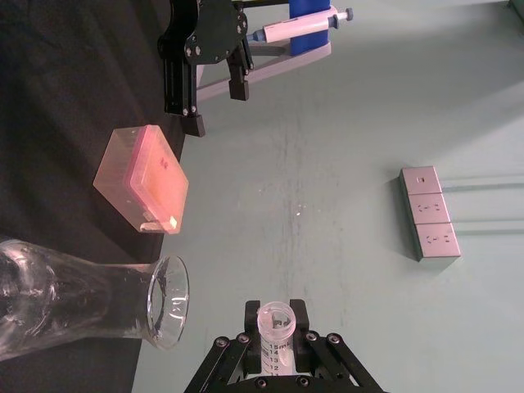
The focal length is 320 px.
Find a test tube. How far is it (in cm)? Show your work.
Position in the image: (277, 321)
Edge pixels: (261, 338), (291, 338)
Apparent size = 291 - 261 = 30 px
Actual size ~ 1.3 cm
Distance = focal length * actual size / apparent size = 320 * 1.3 / 30 = 13.9 cm
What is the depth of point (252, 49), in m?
0.631
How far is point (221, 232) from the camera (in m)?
0.885
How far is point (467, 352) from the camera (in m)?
0.666
